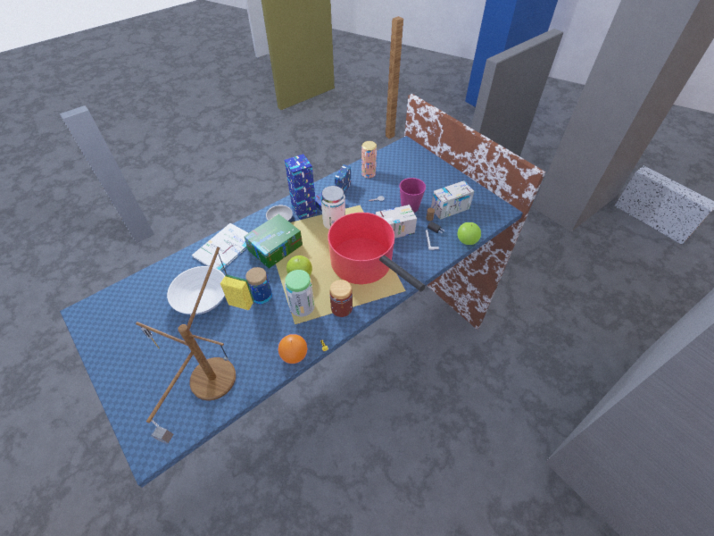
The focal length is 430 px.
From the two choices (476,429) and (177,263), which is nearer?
(177,263)

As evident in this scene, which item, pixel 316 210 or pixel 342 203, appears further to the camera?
pixel 316 210

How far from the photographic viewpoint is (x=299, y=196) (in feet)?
4.655

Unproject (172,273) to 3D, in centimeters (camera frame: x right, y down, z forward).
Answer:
(-57.7, 1.8, 134.8)

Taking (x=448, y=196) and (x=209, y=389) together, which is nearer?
(x=209, y=389)

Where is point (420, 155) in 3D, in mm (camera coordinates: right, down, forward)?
(255, -448, 1724)

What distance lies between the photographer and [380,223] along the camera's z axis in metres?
1.357

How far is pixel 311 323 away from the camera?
1.233 metres

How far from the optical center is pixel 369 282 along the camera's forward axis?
1.319 meters

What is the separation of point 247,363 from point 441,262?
66.4cm

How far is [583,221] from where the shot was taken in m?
2.559

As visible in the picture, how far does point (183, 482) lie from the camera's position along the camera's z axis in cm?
169.0

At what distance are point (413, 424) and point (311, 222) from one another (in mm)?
975

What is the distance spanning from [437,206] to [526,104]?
143.7cm

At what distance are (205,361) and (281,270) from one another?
0.404 m

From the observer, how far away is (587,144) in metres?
2.187

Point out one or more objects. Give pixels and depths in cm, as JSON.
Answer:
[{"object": "jar", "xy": [259, 285], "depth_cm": 120.6}, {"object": "can", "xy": [369, 159], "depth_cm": 156.4}, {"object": "bowl", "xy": [190, 288], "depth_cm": 129.9}, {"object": "box", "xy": [301, 186], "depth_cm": 139.3}]

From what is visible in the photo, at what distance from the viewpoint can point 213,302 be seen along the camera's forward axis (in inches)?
50.16
